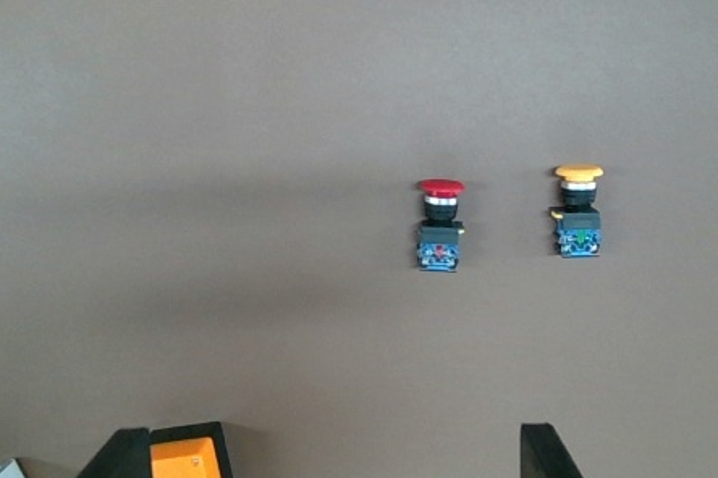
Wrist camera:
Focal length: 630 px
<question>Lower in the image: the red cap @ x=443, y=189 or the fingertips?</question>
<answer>The fingertips</answer>
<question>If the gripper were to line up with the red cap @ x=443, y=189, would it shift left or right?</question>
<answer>Right</answer>
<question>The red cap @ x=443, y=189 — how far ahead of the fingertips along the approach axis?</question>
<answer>Approx. 15 inches</answer>
